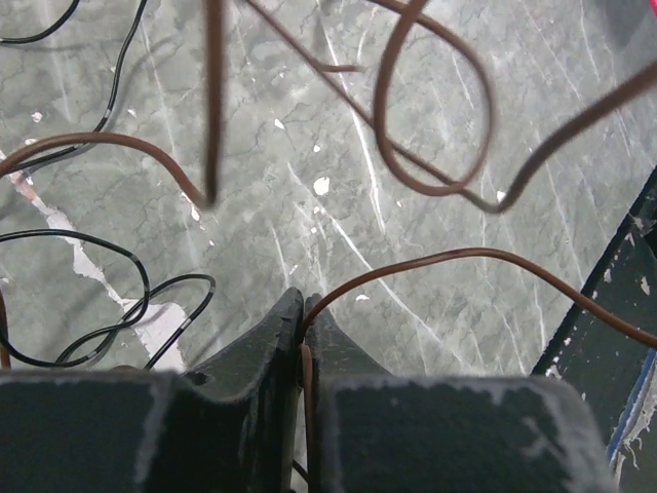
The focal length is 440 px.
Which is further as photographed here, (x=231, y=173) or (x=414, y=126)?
(x=414, y=126)

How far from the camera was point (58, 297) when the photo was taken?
0.406ft

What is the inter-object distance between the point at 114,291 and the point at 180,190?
3.8 centimetres

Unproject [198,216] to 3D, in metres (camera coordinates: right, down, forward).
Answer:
(-0.044, -0.010, 0.148)

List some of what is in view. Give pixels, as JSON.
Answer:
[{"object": "brown cable", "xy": [443, 256]}]

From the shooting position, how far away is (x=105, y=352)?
0.417ft

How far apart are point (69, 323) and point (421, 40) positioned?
197mm

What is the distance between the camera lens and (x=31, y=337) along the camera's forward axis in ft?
0.390

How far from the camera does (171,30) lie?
15.5 centimetres

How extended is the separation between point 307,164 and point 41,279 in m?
0.098

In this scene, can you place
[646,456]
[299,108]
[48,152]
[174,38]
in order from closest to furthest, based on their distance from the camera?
[48,152] → [174,38] → [299,108] → [646,456]

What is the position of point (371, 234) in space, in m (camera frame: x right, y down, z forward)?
(0.018, -0.005, 0.183)

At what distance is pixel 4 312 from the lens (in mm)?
117

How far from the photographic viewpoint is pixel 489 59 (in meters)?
0.245

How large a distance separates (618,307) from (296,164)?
0.220m

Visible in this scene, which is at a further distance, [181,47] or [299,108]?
[299,108]

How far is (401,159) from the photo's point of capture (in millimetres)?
199

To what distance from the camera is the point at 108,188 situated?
0.136m
